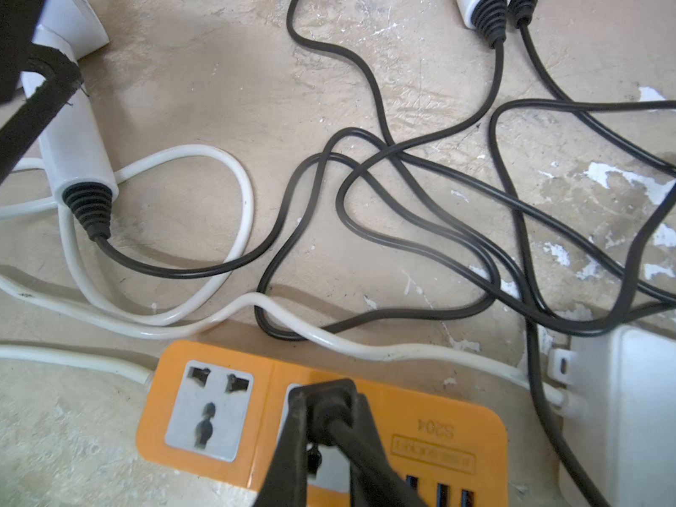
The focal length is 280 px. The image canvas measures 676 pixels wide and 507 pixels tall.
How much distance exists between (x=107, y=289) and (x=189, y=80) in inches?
6.48

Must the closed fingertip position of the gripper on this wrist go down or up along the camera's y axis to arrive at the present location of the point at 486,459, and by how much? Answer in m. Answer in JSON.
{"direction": "down", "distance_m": 0.027}

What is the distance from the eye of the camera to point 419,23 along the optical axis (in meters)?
0.239

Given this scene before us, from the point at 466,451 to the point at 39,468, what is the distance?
21.6 centimetres

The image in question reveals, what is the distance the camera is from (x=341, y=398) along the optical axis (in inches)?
3.50

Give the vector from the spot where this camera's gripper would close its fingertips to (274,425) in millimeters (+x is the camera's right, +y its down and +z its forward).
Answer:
(-22, 20, 27)

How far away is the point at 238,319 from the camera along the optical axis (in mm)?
167

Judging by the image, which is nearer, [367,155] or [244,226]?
[244,226]

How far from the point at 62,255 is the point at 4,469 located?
0.372ft

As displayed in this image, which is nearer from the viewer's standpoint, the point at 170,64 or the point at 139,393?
the point at 139,393

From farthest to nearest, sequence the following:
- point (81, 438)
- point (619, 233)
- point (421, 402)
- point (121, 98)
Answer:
point (121, 98), point (619, 233), point (81, 438), point (421, 402)

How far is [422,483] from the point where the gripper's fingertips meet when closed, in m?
0.055

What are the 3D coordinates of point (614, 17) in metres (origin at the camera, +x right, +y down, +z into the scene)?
(0.216, -0.174, 0.238)

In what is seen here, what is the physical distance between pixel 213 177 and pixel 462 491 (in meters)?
0.210

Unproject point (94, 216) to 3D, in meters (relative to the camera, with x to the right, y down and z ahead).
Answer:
(-0.147, -0.021, 0.162)

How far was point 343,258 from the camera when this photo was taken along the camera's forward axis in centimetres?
17.8

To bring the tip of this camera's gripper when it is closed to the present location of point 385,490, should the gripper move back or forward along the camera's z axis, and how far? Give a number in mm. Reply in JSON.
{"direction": "back", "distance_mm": 36}

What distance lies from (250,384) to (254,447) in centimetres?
2.3

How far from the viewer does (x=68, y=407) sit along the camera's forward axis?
151 mm

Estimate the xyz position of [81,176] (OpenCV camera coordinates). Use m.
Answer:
(-0.153, -0.043, 0.159)

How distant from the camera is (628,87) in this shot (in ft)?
0.709

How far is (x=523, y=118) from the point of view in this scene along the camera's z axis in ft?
0.685

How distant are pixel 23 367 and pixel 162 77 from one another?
215 millimetres

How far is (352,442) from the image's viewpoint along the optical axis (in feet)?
0.237

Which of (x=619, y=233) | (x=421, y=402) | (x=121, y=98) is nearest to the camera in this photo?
(x=421, y=402)

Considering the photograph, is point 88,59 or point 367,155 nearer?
point 367,155

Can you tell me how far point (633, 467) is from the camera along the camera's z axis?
120 millimetres
